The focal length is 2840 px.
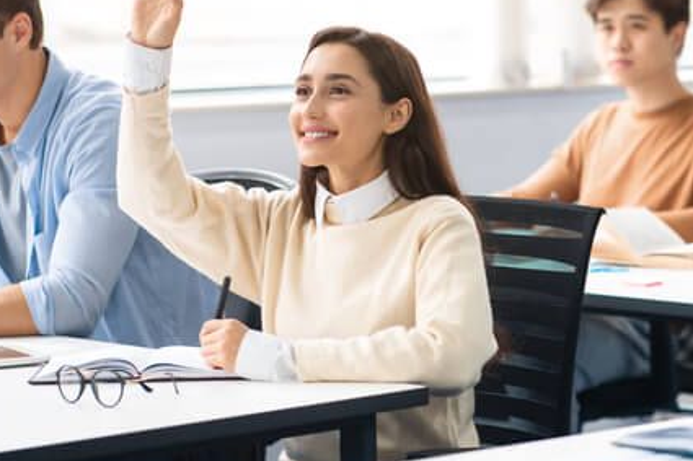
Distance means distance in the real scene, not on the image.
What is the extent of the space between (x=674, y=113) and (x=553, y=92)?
164cm

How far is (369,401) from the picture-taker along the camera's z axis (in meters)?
3.77

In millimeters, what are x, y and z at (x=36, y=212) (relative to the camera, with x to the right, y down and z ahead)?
(-547, -32, 5019)

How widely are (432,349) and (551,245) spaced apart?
845mm

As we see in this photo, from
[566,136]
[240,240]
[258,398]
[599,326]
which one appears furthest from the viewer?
[566,136]

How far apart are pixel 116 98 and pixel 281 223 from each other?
0.75 metres

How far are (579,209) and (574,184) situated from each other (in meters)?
2.66

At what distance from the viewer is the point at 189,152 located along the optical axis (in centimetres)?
735

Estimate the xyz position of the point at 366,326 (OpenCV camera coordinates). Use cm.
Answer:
(3, 14, 414)

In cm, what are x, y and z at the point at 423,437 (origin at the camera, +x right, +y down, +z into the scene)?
(11, 30, 408)

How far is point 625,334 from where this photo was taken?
6096 mm

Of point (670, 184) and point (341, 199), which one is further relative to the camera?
point (670, 184)

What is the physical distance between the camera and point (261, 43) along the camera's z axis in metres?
8.01

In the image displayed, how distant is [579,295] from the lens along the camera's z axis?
4589mm

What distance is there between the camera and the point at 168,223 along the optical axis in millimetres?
4463

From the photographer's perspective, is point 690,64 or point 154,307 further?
point 690,64

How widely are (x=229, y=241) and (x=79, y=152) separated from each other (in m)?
0.54

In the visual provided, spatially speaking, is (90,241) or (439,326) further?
(90,241)

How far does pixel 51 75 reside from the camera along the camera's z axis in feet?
16.7

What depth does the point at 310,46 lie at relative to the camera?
14.5ft

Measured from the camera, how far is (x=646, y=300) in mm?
5135

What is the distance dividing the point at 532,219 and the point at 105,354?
0.88 meters

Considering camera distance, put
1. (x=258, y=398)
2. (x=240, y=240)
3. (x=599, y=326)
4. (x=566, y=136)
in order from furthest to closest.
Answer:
(x=566, y=136)
(x=599, y=326)
(x=240, y=240)
(x=258, y=398)
